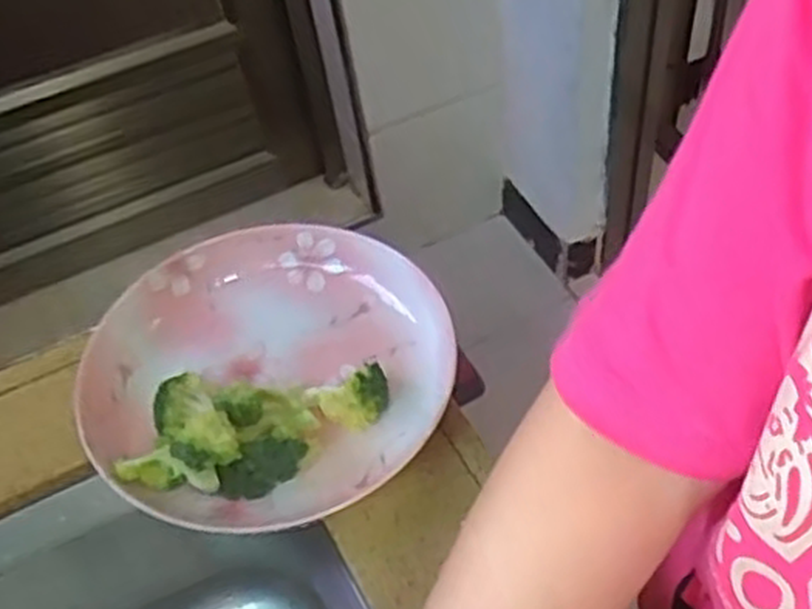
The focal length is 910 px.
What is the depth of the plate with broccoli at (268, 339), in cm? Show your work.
Edge pixels: (74, 384), (455, 384)
Actual size ≈ 22.0 cm
Size in pixels = 455 − 74 = 381 px
Distance = focal length × actual size / size in pixels = 910 × 22.0 / 381 = 52.5 cm
